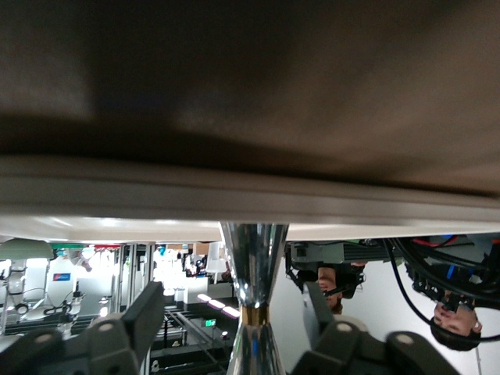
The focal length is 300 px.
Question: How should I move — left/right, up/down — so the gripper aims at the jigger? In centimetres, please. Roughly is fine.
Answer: 1 centimeter right and 4 centimeters up

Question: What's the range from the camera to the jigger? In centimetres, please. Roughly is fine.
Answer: 12 centimeters

